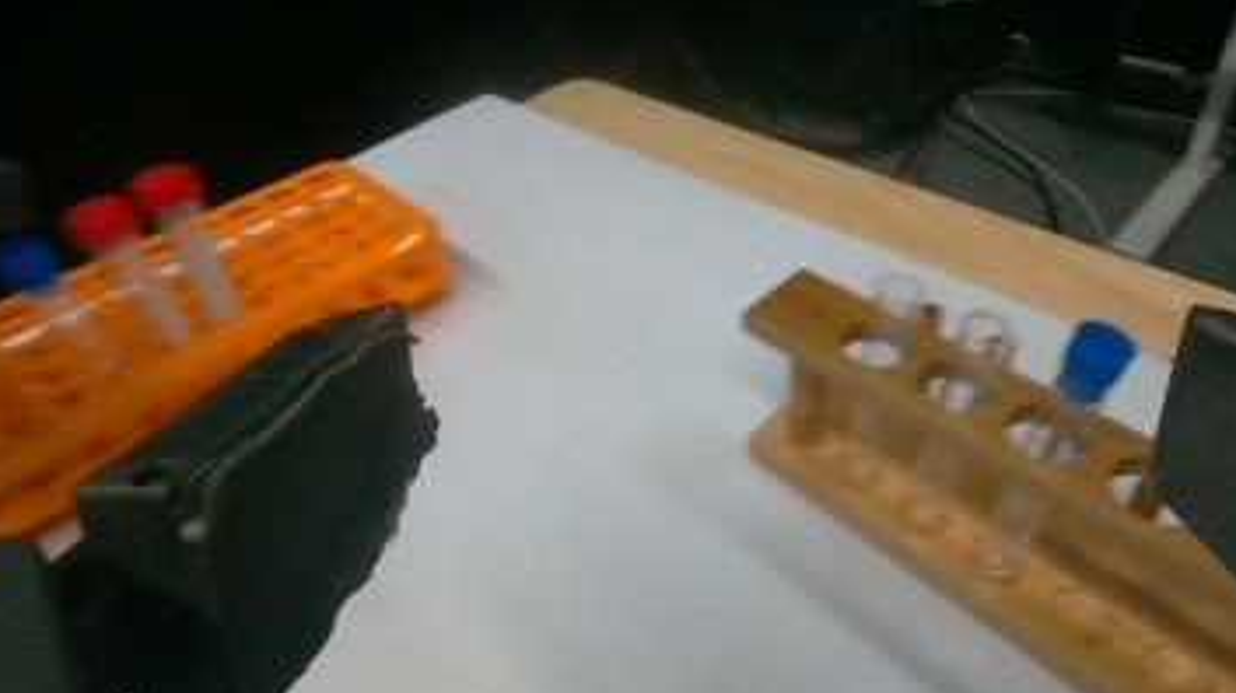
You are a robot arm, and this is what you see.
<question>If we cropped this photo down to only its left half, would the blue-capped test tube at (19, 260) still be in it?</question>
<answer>Yes</answer>
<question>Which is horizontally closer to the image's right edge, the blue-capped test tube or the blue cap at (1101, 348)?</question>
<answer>The blue cap</answer>
